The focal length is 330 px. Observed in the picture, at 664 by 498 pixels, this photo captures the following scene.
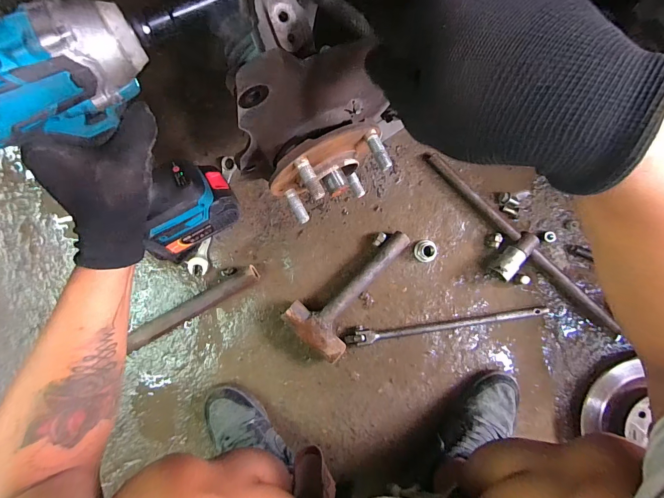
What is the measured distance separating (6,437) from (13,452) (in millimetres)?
13

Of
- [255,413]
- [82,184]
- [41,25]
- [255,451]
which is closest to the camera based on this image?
[41,25]

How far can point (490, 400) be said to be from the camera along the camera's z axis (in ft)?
1.878

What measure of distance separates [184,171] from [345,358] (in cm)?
43.4

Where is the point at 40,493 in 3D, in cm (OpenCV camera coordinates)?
(-21.1, 17.7, 24.1)

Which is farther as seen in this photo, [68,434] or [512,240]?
[512,240]

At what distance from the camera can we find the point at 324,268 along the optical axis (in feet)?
2.056

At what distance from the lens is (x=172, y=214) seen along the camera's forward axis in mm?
344

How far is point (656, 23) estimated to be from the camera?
29.4 centimetres

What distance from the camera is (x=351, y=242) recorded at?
0.629m

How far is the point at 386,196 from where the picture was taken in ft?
2.049

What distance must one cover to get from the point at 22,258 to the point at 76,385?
20.79 inches

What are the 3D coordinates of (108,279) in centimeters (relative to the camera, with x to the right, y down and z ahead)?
(-18.8, 2.5, 28.0)

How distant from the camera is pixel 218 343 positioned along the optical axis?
62.7cm

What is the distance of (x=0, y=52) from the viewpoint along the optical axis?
7.83 inches

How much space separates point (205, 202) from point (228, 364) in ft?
1.252

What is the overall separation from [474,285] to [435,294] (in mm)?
74

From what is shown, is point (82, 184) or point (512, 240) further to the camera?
point (512, 240)

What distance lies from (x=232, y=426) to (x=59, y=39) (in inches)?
22.80

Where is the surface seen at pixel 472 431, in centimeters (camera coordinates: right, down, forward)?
(23.1, 30.1, 54.9)

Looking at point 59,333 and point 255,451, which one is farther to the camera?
point 255,451

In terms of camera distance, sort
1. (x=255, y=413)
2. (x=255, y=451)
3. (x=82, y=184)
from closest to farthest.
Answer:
1. (x=82, y=184)
2. (x=255, y=451)
3. (x=255, y=413)

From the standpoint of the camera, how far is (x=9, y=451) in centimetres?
25.7
